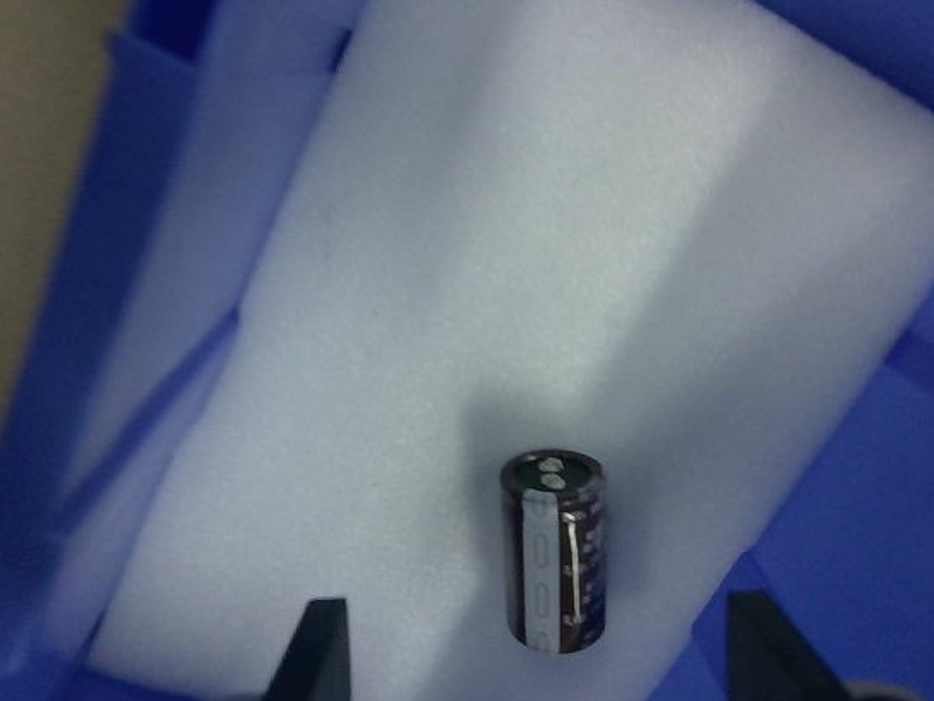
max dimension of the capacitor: 6.1 centimeters.
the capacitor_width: 2.9 centimeters.
